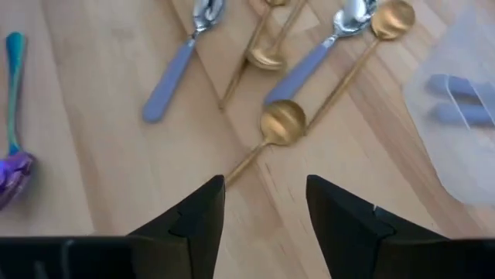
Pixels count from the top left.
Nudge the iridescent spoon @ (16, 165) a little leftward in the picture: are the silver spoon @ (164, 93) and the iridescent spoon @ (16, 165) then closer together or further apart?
further apart
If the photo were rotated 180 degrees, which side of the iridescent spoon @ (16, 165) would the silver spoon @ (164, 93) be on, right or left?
left
